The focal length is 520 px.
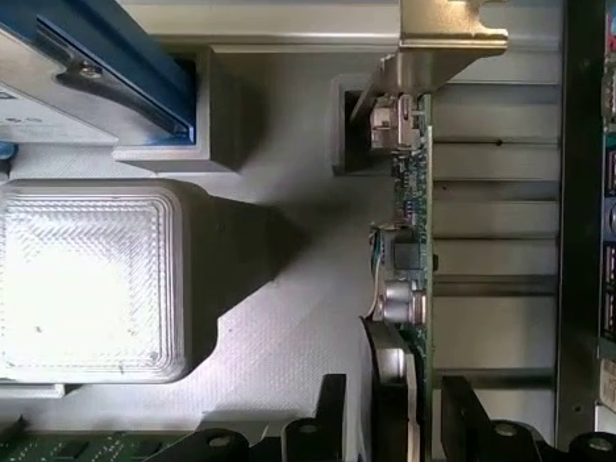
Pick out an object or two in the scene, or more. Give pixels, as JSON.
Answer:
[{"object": "upright gpu", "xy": [408, 190]}]

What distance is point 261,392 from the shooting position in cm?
21.5

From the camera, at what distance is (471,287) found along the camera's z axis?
0.688ft

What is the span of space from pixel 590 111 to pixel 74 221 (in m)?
0.187

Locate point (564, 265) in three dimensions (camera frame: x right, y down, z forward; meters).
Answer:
(0.099, 0.013, 0.192)

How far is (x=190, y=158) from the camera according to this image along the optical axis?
0.178 meters

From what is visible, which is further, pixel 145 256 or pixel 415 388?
pixel 415 388

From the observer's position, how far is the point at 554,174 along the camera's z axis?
20.4cm

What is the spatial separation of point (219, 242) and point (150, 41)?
3.06 inches

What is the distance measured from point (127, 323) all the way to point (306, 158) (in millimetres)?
148

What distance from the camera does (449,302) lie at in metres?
0.211

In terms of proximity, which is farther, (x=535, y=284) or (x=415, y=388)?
(x=535, y=284)

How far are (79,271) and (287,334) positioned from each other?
147 millimetres

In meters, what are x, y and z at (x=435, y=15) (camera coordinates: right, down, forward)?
(0.022, -0.037, 0.087)

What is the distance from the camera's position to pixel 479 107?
207mm

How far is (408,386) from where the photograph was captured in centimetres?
13.3

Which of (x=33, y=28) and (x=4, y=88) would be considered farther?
(x=4, y=88)

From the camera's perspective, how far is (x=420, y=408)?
0.431 feet
